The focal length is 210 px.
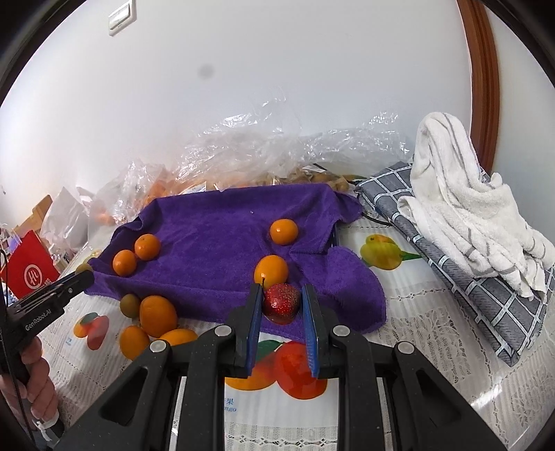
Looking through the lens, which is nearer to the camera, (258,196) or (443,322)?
(443,322)

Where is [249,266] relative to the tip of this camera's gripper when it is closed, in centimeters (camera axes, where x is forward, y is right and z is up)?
(10.4, -3.7, 0.2)

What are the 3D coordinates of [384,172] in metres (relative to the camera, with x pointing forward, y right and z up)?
(0.300, 0.162, 0.099)

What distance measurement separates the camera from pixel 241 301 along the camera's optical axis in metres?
0.161

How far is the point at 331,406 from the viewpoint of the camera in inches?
4.37

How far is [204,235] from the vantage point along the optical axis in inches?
11.64

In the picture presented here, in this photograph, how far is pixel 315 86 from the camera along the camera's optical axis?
32.2 centimetres

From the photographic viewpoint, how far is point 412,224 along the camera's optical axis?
21.4 centimetres

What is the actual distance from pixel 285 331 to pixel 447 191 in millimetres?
229

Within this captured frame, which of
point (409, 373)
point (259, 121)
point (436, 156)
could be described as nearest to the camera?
point (409, 373)

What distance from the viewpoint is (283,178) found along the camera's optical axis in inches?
12.94

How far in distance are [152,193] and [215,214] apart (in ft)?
0.515

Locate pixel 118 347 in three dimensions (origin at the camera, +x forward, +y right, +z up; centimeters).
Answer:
(15.5, -17.7, -12.1)

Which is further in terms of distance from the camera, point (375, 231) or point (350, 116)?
point (350, 116)

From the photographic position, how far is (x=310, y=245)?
23.3 cm

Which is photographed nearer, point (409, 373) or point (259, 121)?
point (409, 373)

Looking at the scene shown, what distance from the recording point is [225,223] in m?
0.316

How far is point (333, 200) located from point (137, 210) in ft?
1.179

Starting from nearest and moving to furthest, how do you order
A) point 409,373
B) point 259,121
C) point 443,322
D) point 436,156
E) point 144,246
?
point 409,373, point 443,322, point 436,156, point 144,246, point 259,121

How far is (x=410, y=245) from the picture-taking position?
22.7 cm

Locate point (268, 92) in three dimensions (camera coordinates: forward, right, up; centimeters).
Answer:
(33.4, -2.5, 26.7)

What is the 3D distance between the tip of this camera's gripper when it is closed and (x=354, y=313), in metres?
0.064

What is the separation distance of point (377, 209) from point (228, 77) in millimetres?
359

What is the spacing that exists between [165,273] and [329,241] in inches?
8.02

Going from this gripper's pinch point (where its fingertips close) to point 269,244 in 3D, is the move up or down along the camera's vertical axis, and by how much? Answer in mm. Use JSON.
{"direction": "up", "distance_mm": 26}

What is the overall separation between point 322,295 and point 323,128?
0.337 meters

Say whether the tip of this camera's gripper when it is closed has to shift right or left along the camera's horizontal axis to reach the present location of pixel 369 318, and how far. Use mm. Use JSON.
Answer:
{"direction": "right", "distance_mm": 71}
